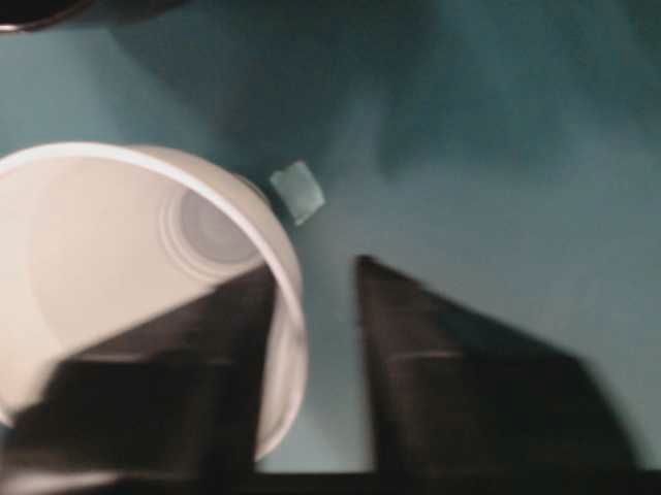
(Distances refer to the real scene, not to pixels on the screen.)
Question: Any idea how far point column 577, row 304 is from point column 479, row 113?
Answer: 67 mm

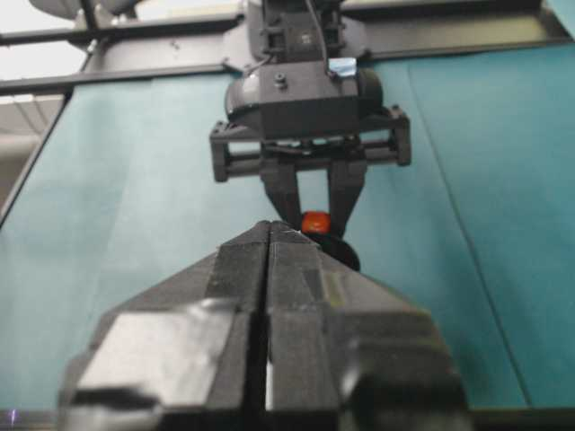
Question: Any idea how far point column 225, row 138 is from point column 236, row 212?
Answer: 202 mm

